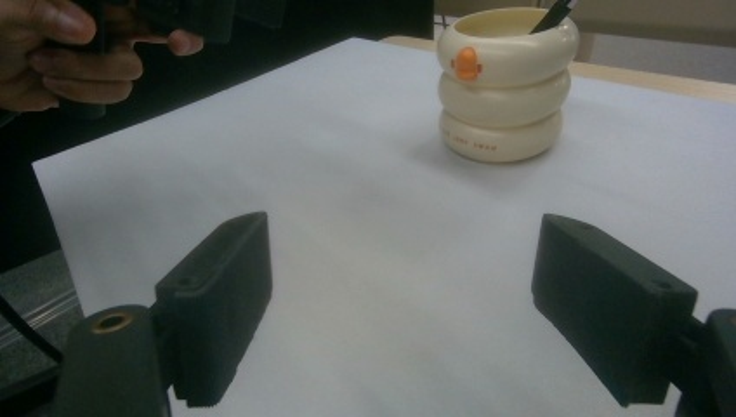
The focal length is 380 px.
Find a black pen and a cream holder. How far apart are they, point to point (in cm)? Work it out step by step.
Black pen: at (547, 23), depth ~ 26.3 cm
Cream holder: at (504, 82), depth ~ 26.5 cm
Difference across the image ~ 5.1 cm
Depth difference = 26.5 - 26.3 = 0.2 cm
Straight-line distance = sqrt(difference across the image**2 + depth difference**2) = sqrt(5.1**2 + 0.2**2) = 5.1 cm
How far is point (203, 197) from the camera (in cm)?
33.4
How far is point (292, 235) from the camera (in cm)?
28.0
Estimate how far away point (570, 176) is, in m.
0.289
